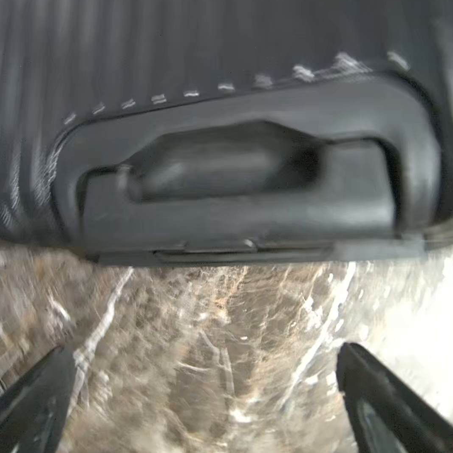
jaw tip to the black ribbed suitcase located at (220, 105) distance: 0.11 meters.
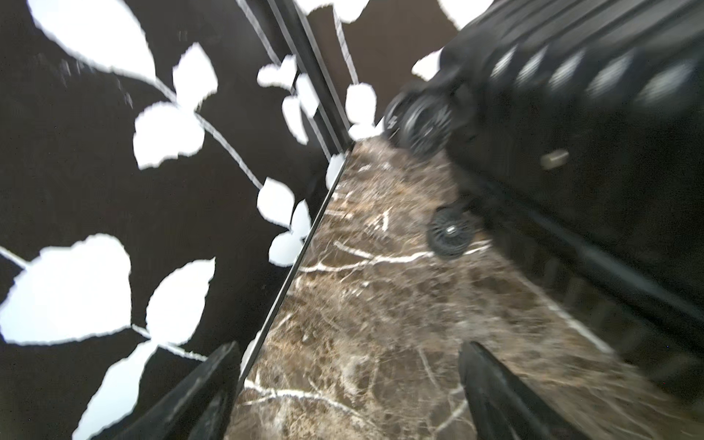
jaw tip to the wheel located at (451, 231) distance: 0.24 meters.
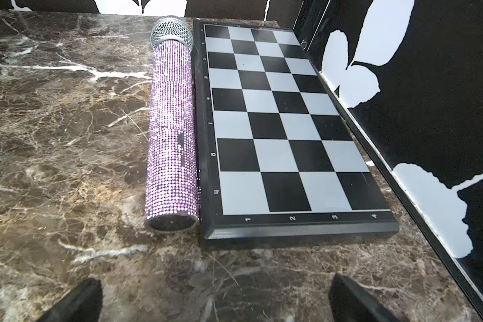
jaw tip to the glittery purple microphone located at (171, 183) distance: 0.07 meters.
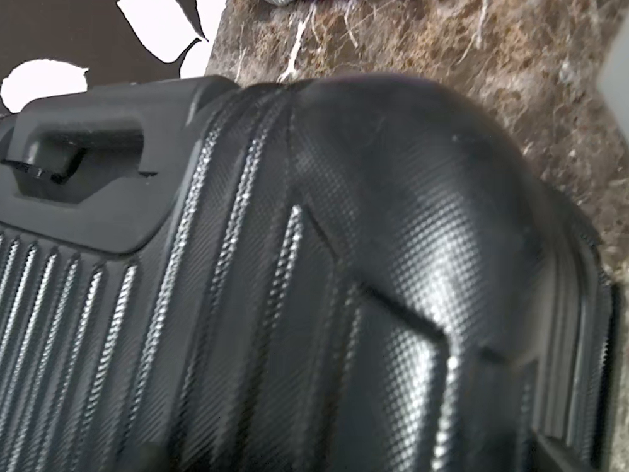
jaw tip to the black ribbed suitcase located at (70, 348) distance: 0.11 meters.
